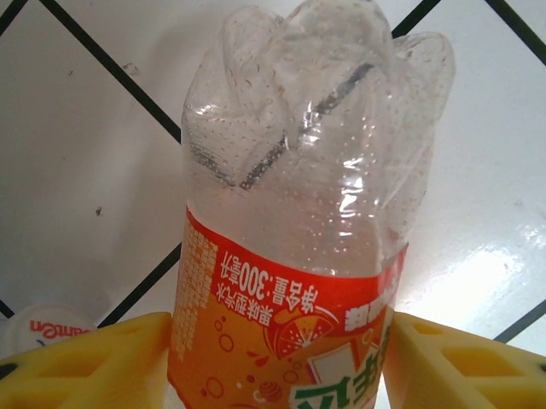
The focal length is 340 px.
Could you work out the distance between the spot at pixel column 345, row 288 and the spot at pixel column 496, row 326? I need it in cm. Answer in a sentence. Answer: A straight line from the spot at pixel column 345, row 288 to the spot at pixel column 496, row 326 would be 8.0 centimetres long.
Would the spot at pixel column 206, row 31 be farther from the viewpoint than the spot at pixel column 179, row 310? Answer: yes
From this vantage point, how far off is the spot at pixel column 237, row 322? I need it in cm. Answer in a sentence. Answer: The range from the camera to the spot at pixel column 237, row 322 is 7.3 centimetres.
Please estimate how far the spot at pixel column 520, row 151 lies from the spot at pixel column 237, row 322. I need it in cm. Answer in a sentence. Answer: The distance from the spot at pixel column 520, row 151 to the spot at pixel column 237, row 322 is 10.3 centimetres.
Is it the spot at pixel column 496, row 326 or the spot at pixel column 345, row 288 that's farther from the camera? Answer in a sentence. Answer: Comparing how far the spot at pixel column 496, row 326 and the spot at pixel column 345, row 288 are from the camera, the farther is the spot at pixel column 496, row 326.
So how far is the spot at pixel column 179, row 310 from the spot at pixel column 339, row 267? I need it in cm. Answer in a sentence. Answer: Between the spot at pixel column 179, row 310 and the spot at pixel column 339, row 267, the distance is 4.2 centimetres.
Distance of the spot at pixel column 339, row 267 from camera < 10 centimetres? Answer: yes
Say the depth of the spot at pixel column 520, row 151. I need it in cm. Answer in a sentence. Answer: The spot at pixel column 520, row 151 has a depth from the camera of 10.7 centimetres.
